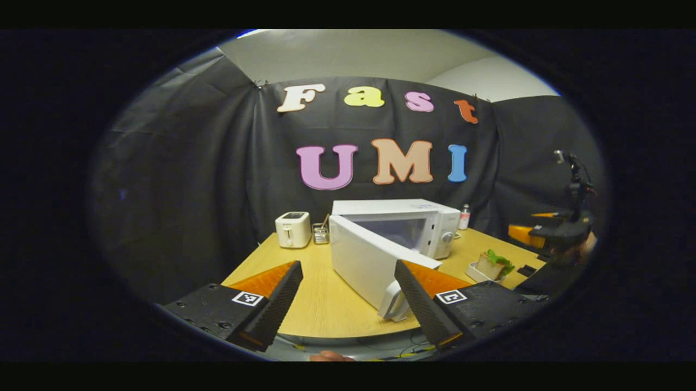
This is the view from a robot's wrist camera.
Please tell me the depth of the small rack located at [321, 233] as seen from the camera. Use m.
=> 0.784
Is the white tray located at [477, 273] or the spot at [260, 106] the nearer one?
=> white tray located at [477, 273]
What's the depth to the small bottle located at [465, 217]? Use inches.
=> 31.7
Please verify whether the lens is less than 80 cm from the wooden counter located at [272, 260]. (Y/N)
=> Y.
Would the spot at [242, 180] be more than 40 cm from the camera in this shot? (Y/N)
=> Y.
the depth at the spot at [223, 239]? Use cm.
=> 65.1
